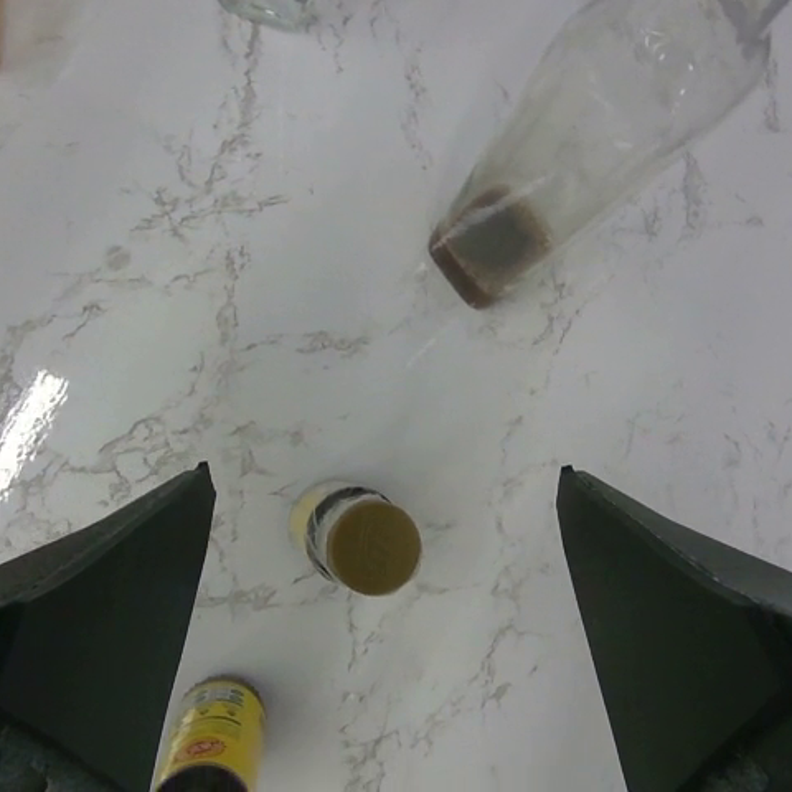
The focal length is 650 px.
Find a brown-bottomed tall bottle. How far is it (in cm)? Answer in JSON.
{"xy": [606, 132], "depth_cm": 20.4}
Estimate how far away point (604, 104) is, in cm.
19.7
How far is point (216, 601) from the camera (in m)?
0.326
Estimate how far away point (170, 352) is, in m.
0.338
